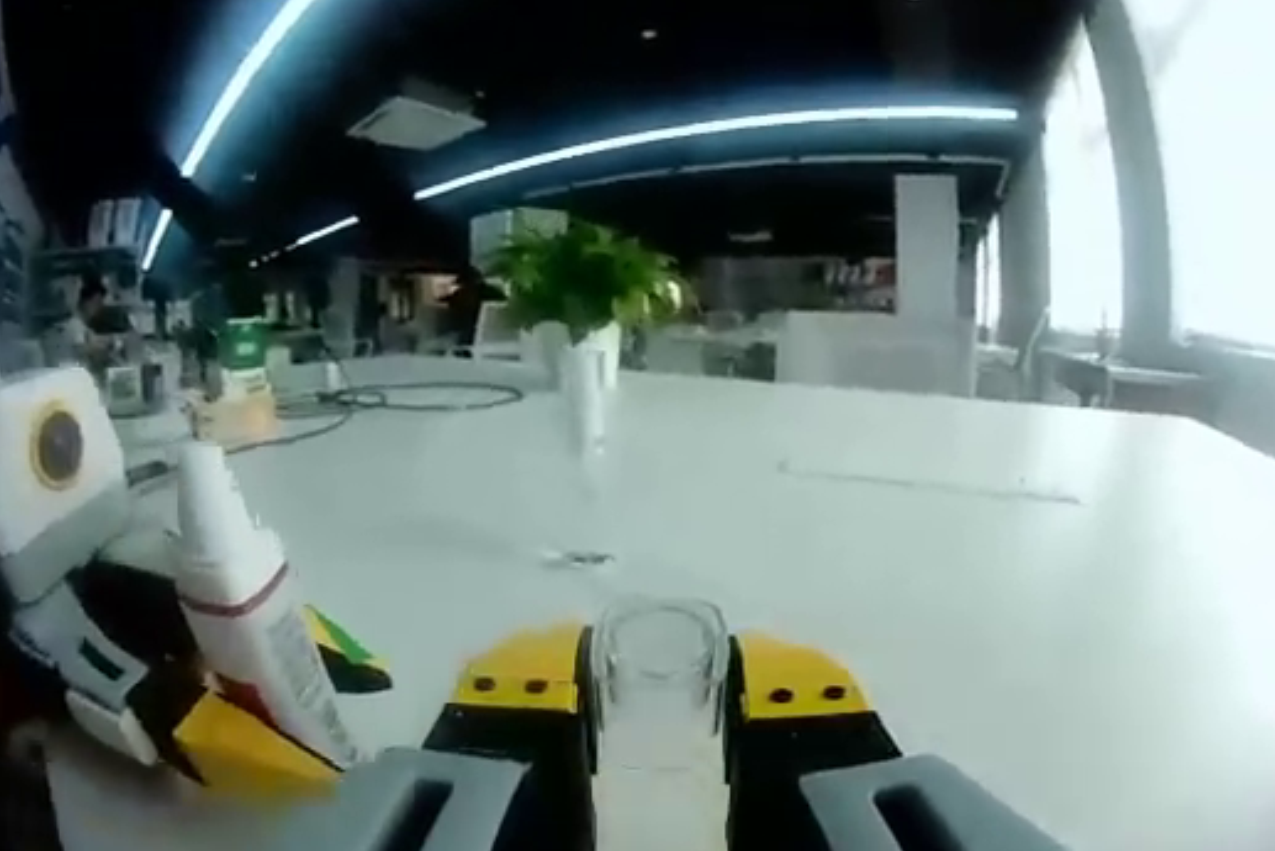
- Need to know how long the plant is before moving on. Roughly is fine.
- around 28 cm
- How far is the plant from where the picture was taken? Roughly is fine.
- 84 cm, roughly.
